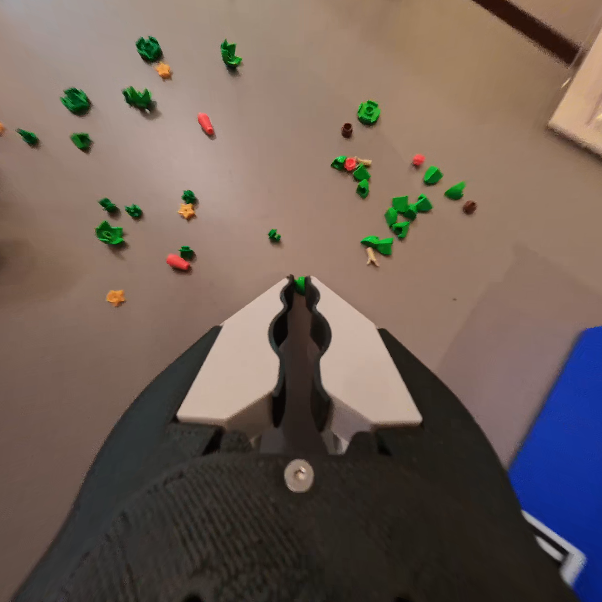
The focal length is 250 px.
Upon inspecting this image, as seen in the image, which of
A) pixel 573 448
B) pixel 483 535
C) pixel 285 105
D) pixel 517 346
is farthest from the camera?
pixel 285 105

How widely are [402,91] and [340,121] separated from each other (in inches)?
2.08

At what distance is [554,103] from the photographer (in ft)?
0.609

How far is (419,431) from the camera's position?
62 mm

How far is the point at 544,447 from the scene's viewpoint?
132 mm

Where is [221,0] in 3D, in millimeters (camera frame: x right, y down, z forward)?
(-61, -230, 193)

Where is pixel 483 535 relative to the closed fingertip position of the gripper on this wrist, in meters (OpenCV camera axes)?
(0.031, 0.054, -0.110)

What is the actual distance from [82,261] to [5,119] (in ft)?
0.386

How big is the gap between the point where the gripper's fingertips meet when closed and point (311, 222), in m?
0.039

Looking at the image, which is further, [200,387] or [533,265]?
[533,265]

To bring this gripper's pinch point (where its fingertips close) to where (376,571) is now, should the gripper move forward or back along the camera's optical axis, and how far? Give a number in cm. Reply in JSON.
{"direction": "back", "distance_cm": 11.4}

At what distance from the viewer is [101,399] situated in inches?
5.57

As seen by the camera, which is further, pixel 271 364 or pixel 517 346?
pixel 517 346

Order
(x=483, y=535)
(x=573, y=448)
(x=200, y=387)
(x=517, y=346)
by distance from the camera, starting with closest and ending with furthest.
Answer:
(x=483, y=535)
(x=200, y=387)
(x=573, y=448)
(x=517, y=346)

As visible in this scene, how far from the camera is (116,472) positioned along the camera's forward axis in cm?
5.4

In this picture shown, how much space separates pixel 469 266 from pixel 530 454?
4.32 inches

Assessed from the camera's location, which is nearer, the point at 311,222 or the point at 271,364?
the point at 271,364

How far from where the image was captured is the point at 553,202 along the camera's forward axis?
6.80 inches

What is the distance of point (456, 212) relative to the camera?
0.556 ft

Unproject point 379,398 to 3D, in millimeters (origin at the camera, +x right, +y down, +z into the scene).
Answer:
(21, 27, 69)

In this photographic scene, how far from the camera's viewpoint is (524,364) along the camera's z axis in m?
0.154

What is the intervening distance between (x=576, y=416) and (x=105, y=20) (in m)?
0.393

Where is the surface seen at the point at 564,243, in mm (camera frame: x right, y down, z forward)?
(175, -38, 168)

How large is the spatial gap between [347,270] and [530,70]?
21.2cm

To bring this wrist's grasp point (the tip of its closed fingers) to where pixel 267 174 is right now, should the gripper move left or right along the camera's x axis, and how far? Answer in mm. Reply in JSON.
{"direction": "left", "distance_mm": 23}

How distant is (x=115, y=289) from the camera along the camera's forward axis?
6.02 inches

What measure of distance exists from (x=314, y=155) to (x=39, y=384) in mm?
217
